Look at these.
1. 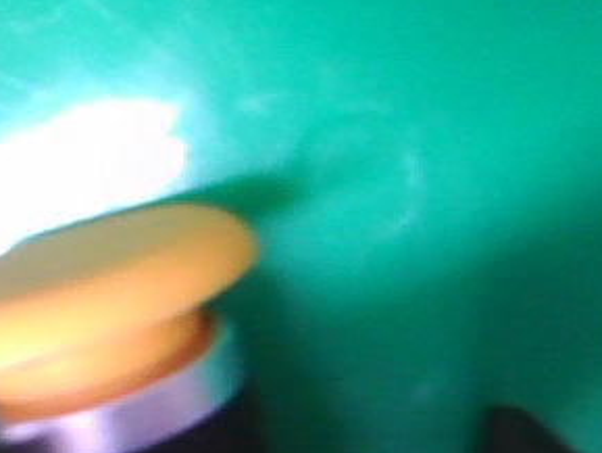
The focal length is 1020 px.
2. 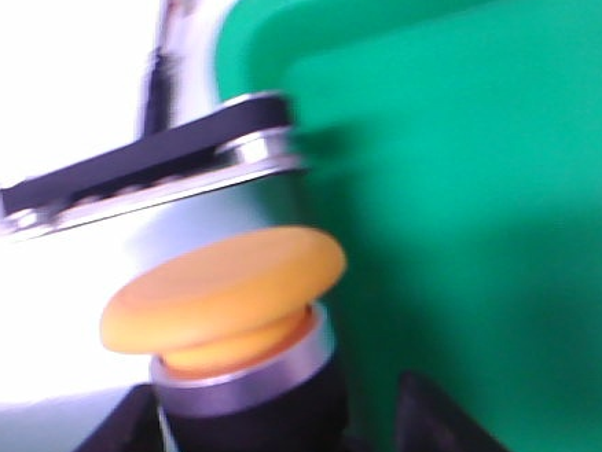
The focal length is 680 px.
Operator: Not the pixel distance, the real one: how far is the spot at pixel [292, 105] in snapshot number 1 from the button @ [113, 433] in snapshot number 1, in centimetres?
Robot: 4.8 centimeters
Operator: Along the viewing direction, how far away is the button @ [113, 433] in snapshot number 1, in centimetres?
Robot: 9.6 centimeters
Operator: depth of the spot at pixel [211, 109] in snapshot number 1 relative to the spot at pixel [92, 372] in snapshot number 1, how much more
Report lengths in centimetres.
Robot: 2.9 centimeters
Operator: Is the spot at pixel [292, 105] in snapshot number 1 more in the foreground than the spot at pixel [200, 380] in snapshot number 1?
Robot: no
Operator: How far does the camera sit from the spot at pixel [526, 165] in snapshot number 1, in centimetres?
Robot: 12.7 centimeters
